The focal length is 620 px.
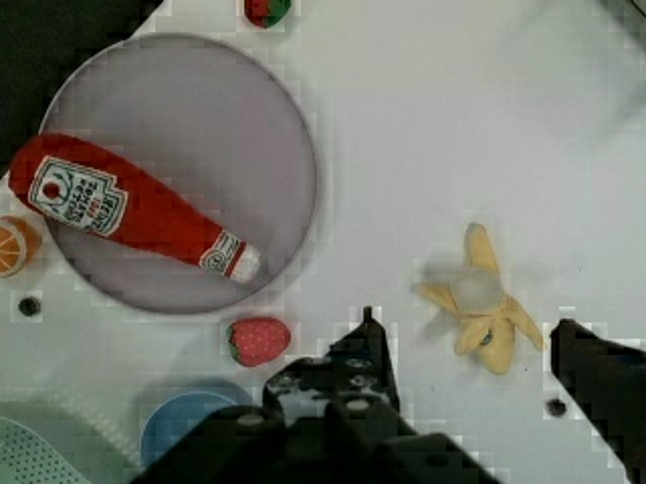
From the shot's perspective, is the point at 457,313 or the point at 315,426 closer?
the point at 315,426

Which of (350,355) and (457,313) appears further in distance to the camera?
(457,313)

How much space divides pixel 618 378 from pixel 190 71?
506mm

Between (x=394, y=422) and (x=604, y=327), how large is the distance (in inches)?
20.84

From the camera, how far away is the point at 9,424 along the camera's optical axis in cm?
53.6

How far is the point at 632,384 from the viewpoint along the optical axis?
0.132m

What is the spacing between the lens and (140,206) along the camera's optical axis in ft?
1.658

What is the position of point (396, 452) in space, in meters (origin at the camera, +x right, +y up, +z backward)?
(0.010, -0.029, -0.085)

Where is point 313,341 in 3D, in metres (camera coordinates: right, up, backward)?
(-0.008, -0.091, -0.567)

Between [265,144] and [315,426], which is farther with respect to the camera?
[265,144]

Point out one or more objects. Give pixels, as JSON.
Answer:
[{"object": "banana", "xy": [483, 307]}]

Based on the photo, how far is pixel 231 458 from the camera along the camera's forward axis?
91 mm

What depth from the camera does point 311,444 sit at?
105 millimetres

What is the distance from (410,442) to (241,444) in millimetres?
25

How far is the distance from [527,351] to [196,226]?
319mm

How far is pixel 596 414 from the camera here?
15.1 centimetres

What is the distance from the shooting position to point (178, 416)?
54.7cm

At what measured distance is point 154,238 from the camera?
20.22 inches
